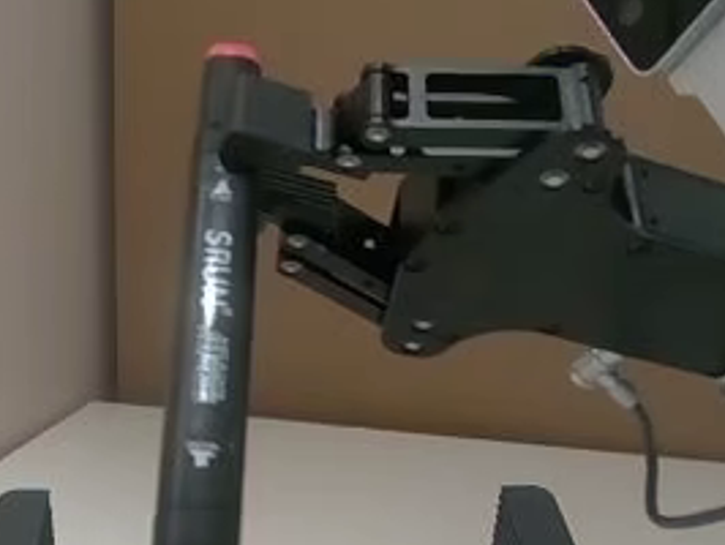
Along the camera's viewing axis, point (102, 276) is 0.863 m out.
Between the pen seen at (200, 410) and point (53, 173), the lens is nearest to the pen seen at (200, 410).
Of point (107, 445) and point (502, 241), the one sitting further away is point (107, 445).
